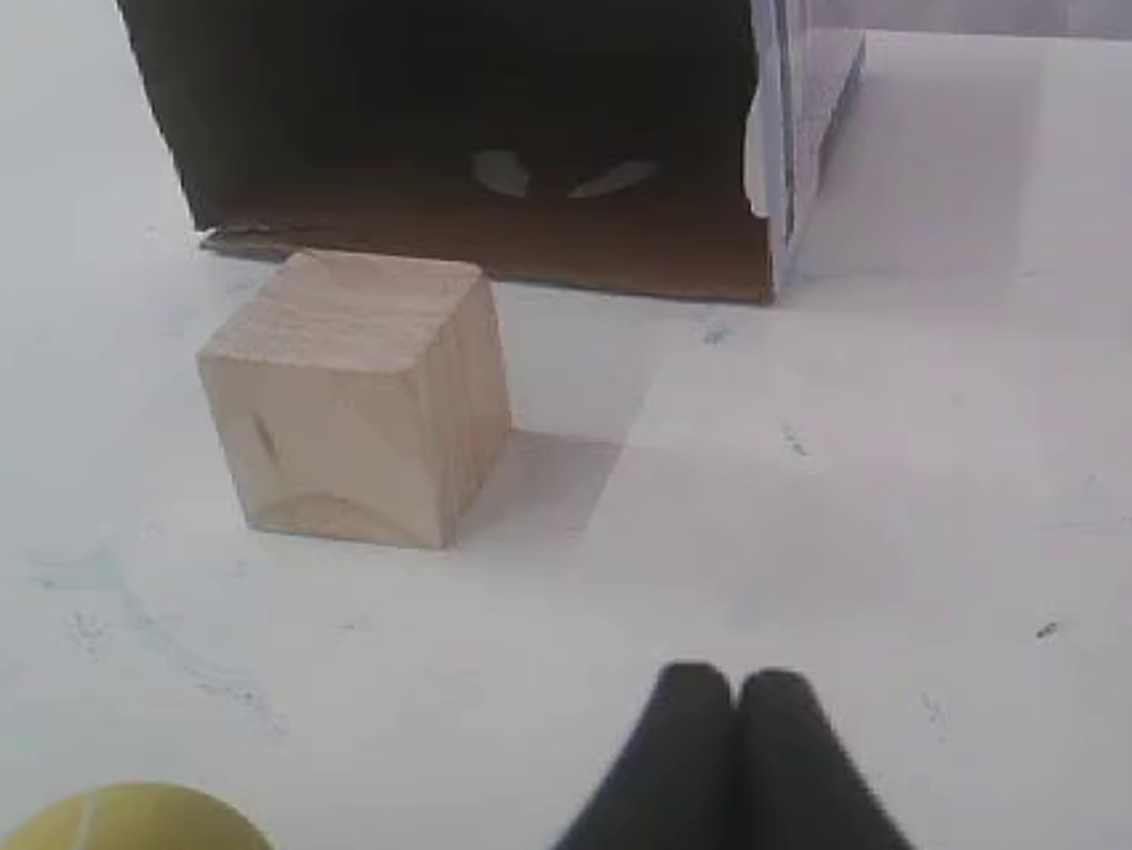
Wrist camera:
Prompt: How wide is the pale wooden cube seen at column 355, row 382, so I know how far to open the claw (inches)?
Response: 3.5 inches

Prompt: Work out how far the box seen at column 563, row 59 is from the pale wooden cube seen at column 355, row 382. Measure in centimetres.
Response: 35.2 centimetres

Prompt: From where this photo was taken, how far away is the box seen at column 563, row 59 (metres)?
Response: 0.658 metres

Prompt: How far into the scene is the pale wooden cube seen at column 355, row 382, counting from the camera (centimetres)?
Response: 34.9 centimetres

